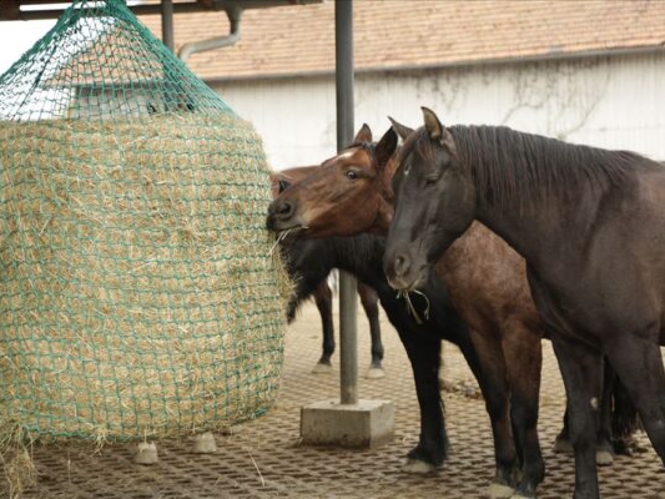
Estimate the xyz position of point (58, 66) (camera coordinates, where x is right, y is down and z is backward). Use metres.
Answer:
(-1.29, -0.86, -5.21)

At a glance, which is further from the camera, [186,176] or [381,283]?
[381,283]

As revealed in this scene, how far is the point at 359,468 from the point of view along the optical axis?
6.99 m

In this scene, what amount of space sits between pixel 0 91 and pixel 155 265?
1287 millimetres

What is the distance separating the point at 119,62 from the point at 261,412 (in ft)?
5.81

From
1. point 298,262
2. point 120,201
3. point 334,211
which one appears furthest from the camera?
point 298,262

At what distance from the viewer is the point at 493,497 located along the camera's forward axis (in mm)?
6095

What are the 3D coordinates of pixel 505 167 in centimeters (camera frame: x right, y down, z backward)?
(81, -38, -520)

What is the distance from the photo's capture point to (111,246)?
468cm

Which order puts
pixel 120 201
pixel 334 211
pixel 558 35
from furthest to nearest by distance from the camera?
pixel 558 35 → pixel 334 211 → pixel 120 201

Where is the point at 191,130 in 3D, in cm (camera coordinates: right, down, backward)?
(-63, -53, -495)

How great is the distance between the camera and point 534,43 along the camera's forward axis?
2205 centimetres

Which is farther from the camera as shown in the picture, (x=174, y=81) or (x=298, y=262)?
(x=298, y=262)

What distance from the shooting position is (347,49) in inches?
307

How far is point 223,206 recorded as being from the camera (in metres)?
5.00

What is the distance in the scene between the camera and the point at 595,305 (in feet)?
16.6

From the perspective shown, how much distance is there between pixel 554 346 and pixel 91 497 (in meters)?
2.86

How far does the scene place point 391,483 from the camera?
659cm

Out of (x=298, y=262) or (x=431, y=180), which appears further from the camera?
(x=298, y=262)

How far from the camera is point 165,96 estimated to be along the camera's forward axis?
18.6 ft

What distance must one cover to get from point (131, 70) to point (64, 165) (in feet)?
2.49

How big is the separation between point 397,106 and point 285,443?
15.8m

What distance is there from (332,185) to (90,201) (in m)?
1.77
